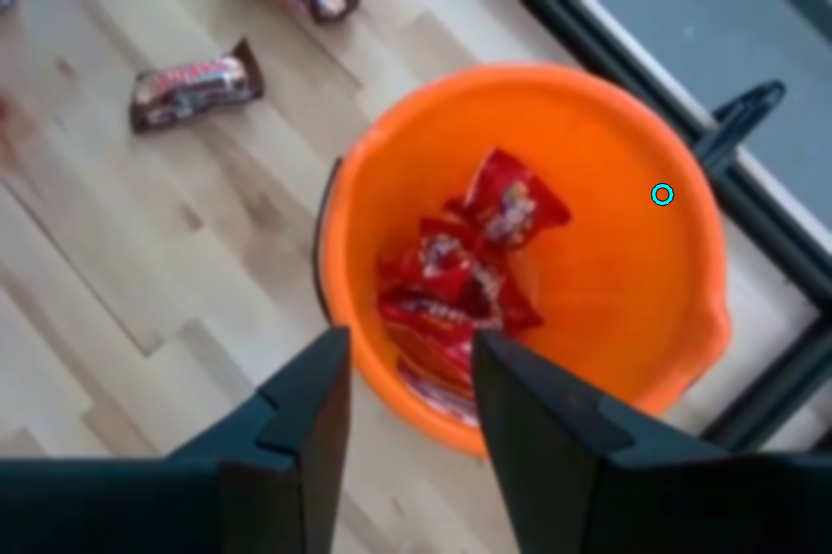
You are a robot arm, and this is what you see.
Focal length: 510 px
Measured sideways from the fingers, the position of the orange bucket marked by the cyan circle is 0.116 metres to the right.
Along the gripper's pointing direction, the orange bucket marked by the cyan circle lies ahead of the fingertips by 0.128 metres.
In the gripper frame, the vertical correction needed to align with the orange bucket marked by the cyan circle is 0.007 metres up.
